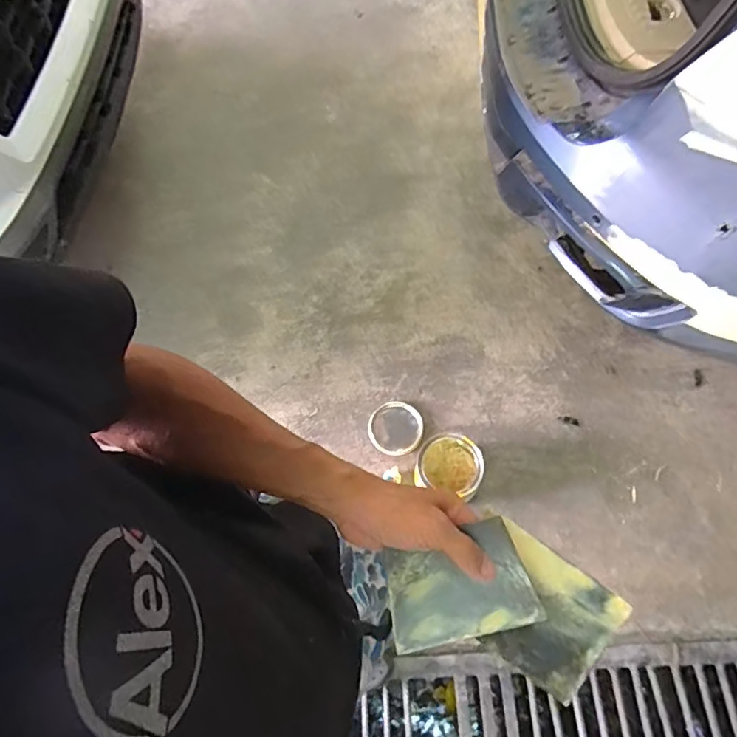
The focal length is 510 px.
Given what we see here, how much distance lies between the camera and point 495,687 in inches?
50.11

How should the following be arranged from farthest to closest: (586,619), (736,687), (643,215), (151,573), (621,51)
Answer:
(736,687)
(621,51)
(643,215)
(586,619)
(151,573)

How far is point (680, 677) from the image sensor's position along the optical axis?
1.24m

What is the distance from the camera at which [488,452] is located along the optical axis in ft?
4.67

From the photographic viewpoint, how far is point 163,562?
0.23m

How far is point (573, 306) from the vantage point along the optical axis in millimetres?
1550

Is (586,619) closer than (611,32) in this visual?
Yes

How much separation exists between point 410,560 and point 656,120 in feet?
2.10

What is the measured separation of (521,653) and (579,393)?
116.0 centimetres

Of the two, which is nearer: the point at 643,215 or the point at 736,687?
the point at 643,215

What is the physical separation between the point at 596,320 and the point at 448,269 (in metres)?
0.47

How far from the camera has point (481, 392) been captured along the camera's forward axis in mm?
1452

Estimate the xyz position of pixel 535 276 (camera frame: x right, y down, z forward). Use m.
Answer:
(0.524, -0.289, 1.609)

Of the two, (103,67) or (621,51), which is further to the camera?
(103,67)

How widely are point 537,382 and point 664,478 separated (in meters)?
0.41

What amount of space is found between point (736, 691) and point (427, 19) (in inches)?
96.71

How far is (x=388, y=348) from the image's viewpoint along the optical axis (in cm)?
152.3

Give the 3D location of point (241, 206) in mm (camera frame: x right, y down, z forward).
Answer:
(-419, -537, 1694)

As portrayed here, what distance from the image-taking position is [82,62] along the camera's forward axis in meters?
1.30

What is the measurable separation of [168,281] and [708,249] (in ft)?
4.49

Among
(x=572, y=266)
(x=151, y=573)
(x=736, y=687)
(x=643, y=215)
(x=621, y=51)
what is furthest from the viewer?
(x=736, y=687)

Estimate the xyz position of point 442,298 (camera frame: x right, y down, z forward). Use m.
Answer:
(0.229, -0.216, 1.581)

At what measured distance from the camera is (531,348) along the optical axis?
1.50 meters
